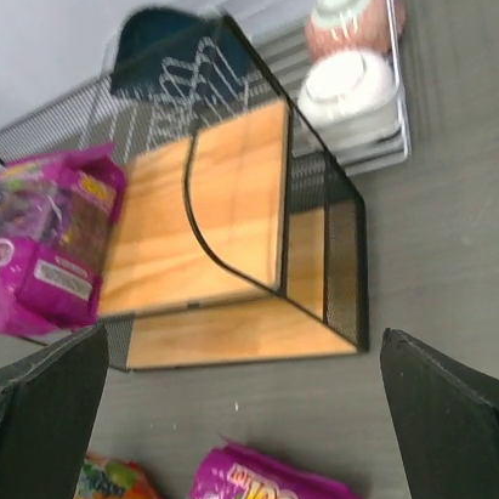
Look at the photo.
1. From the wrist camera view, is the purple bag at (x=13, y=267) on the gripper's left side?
Yes
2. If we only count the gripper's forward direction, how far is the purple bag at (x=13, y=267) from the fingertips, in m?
Approx. 0.139 metres
